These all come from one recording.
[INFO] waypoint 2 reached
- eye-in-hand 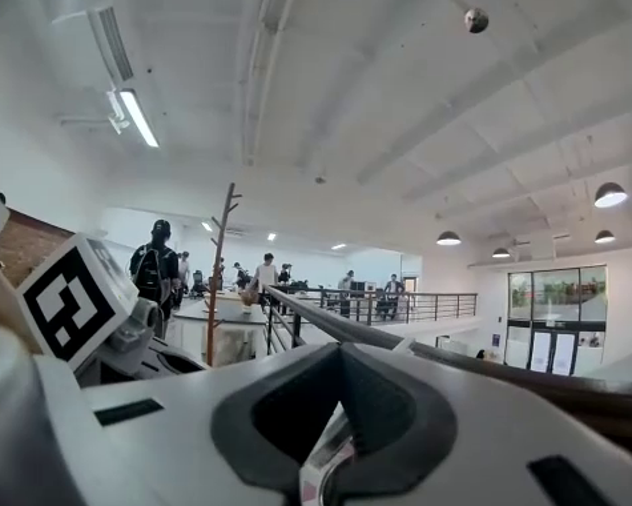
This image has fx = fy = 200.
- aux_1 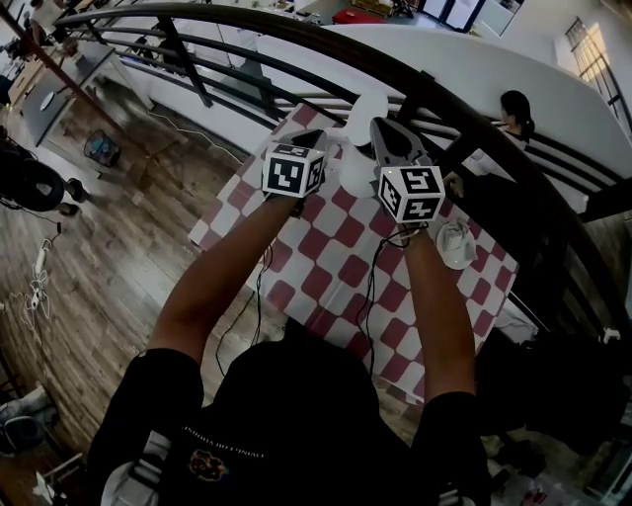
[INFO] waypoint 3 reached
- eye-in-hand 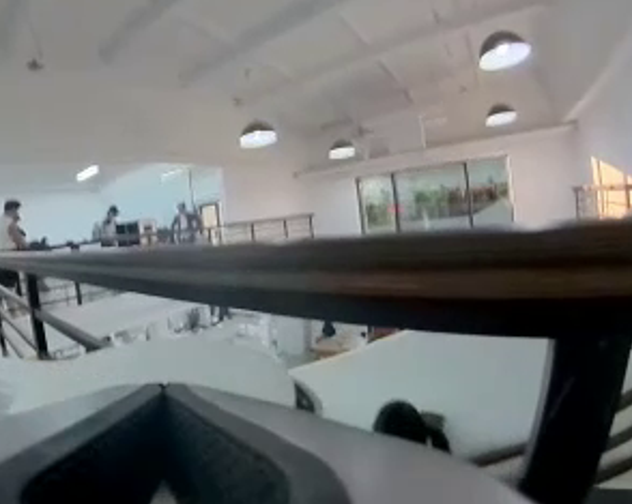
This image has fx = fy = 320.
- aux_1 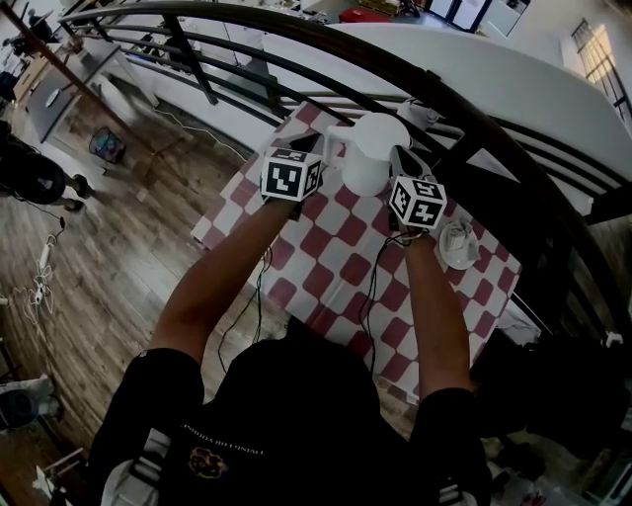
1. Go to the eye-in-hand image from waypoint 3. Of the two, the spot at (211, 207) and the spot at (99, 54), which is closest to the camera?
the spot at (99, 54)
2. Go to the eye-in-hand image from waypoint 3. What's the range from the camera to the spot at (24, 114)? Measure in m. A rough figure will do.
~2.5 m
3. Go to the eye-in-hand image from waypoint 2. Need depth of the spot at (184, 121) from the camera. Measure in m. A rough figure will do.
~2.8 m
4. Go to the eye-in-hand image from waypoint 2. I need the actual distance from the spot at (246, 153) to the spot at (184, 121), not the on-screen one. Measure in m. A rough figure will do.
~1.3 m
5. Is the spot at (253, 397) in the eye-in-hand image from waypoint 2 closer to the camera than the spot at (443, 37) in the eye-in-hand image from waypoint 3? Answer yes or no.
yes
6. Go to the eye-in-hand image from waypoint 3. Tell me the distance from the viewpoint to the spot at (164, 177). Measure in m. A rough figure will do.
~4.8 m
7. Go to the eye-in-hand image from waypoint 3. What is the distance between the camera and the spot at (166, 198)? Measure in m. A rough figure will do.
~4.9 m
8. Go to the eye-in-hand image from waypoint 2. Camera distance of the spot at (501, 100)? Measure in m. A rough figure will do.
~1.6 m
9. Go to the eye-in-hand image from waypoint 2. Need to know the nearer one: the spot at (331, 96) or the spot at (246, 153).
the spot at (331, 96)
